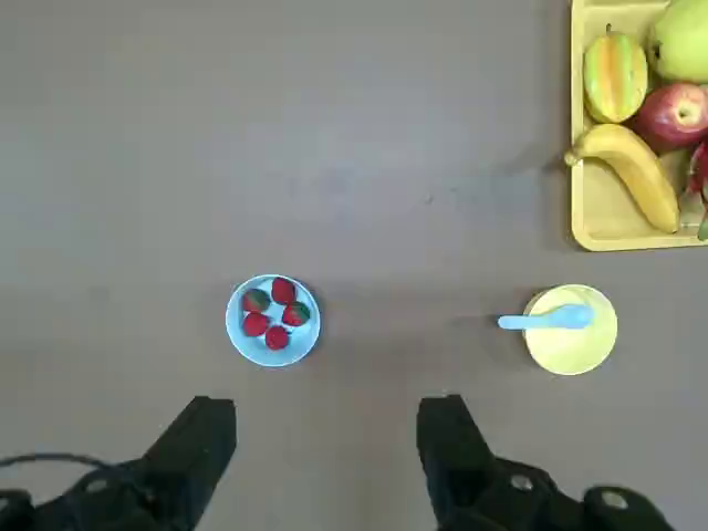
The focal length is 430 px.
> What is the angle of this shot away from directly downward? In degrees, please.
Roughly 7 degrees.
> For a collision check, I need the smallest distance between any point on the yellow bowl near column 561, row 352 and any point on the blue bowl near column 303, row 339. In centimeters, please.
Roughly 26 cm.
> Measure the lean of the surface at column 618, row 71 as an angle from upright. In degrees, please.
Roughly 52 degrees.
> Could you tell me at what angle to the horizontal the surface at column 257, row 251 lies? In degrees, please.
Roughly 0 degrees.
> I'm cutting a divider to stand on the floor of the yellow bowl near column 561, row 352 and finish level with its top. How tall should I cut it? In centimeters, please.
Roughly 4 cm.
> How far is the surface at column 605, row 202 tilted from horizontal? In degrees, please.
Roughly 1 degree.
